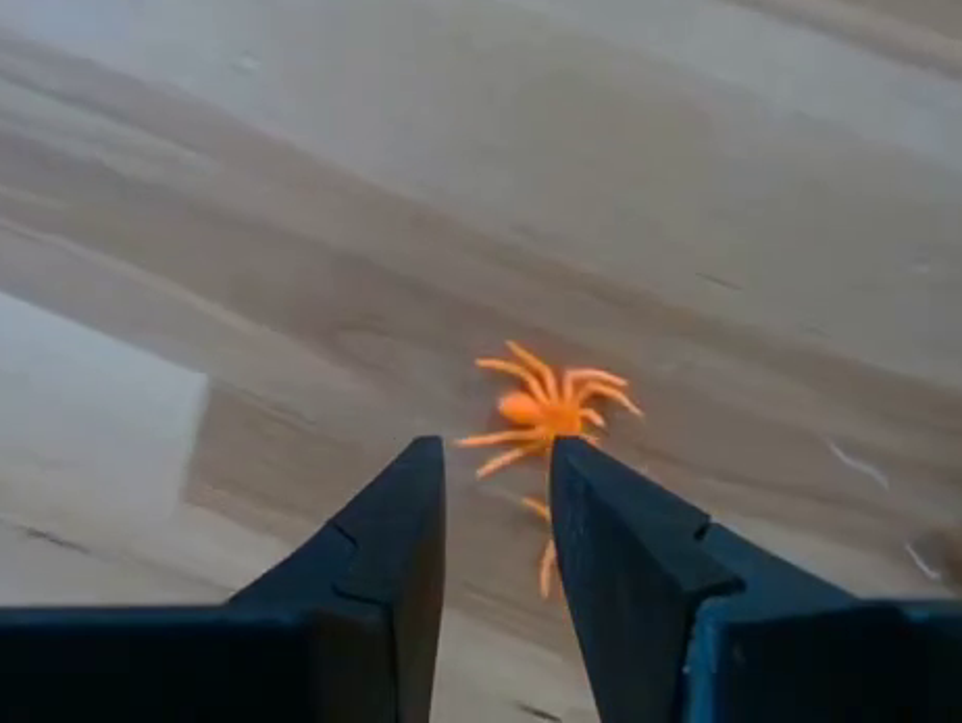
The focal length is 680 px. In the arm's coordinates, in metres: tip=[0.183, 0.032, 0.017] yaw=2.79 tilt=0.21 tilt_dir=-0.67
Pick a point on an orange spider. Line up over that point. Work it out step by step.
Orange spider: at (544, 407)
Where the gripper would land: (526, 391)
Error right in the image ≈ 0.004 m
Error up in the image ≈ -0.004 m
Image right, in the arm's axes = (cos(yaw), sin(yaw)) = (cos(2.79), sin(2.79)) = (-0.939, 0.344)
Image up, in the arm's axes = (-sin(yaw), cos(yaw)) = (-0.344, -0.939)
Move = error right · image right + error up · image up = 0.004 · (-0.939, 0.344) + (-0.004) · (-0.344, -0.939) = (-0.002, 0.005) m
Target = tip + move = (0.183, 0.032) + (-0.002, 0.005) = (0.181, 0.037) m
Distance to move = √((-0.002)² + 0.005²) = 0.005 m
Lined up before the move (within 0.02 m)? 0.005 < 0.02, so yes
